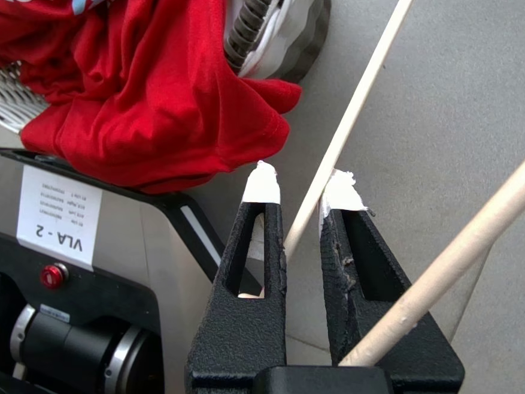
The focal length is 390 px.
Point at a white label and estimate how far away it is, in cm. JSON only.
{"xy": [60, 201], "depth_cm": 41.9}
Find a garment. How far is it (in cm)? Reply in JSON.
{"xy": [156, 122], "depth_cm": 26.8}
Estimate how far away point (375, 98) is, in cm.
56.3
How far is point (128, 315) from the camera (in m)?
0.435
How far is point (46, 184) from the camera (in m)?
0.420
